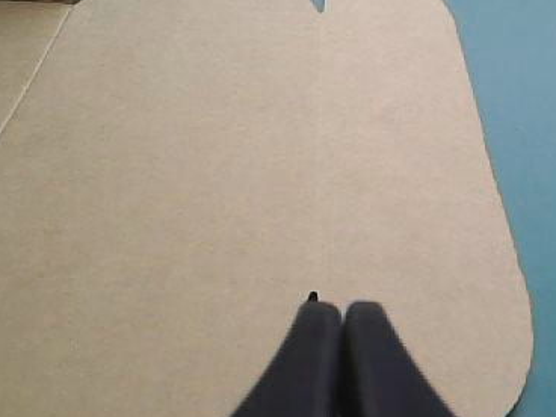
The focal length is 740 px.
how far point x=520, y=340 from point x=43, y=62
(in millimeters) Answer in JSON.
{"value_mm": 337}
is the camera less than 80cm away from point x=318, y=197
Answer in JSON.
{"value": true}
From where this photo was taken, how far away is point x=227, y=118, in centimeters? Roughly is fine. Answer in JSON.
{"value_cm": 45}
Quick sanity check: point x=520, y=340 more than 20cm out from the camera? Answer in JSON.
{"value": true}
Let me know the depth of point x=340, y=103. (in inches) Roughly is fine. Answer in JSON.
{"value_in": 18}
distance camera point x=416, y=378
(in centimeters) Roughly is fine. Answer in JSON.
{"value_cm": 9}
